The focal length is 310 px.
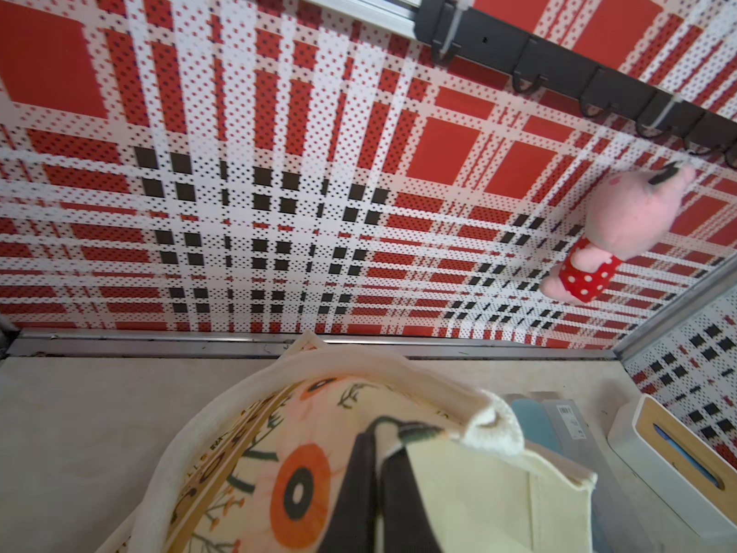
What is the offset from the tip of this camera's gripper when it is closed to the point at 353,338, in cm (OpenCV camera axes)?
(-3.1, 5.9, 49.2)

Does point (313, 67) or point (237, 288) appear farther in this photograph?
point (237, 288)

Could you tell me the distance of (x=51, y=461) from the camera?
35.3 cm

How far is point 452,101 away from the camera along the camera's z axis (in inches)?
12.58

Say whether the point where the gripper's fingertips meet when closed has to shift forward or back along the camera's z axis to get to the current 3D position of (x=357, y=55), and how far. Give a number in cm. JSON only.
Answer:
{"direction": "forward", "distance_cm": 18.3}

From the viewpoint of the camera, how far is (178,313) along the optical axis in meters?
0.49

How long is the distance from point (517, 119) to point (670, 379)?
743mm

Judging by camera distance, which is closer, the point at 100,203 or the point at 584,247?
the point at 100,203

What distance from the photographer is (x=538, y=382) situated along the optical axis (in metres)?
0.62

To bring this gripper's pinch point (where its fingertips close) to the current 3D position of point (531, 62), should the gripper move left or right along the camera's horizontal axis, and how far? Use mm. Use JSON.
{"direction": "right", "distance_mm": 139}

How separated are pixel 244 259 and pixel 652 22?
51.1 centimetres

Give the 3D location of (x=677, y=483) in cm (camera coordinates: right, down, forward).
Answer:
(50.9, 32.0, 50.1)

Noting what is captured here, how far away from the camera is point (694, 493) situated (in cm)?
48.8

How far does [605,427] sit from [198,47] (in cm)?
82.0

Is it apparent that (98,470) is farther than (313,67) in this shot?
Yes

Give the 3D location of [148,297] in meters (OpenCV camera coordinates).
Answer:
(-0.315, 0.028, 0.453)

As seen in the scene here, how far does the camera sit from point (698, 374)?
0.65 metres

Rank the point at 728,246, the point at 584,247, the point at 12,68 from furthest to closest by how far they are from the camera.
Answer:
1. the point at 728,246
2. the point at 584,247
3. the point at 12,68

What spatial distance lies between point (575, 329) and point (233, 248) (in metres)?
0.74

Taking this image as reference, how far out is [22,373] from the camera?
1.308ft

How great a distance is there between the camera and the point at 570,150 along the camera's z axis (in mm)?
383

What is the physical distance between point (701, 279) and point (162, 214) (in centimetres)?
97.8

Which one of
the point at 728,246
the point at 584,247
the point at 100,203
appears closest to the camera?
the point at 100,203

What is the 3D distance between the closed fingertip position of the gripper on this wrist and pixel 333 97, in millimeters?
298

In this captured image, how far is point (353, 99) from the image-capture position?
30.5 centimetres

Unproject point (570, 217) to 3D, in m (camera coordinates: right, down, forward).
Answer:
(0.314, -0.086, 0.473)

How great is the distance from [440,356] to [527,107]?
0.42 m
